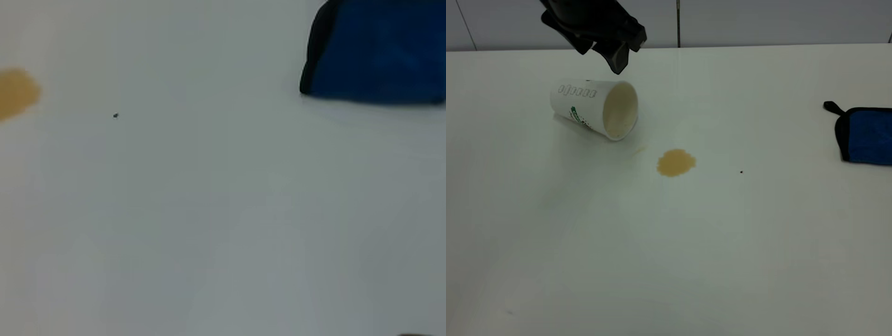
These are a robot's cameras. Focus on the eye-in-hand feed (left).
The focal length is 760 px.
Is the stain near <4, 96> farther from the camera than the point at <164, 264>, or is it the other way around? That would be the stain near <4, 96>.
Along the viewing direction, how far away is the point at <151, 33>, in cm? Roughly 64.7 cm.
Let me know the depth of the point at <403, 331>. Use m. Somewhere near 0.485 m.
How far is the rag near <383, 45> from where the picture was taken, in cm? It's roughly 59.1 cm from the lens.
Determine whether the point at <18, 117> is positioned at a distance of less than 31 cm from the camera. no
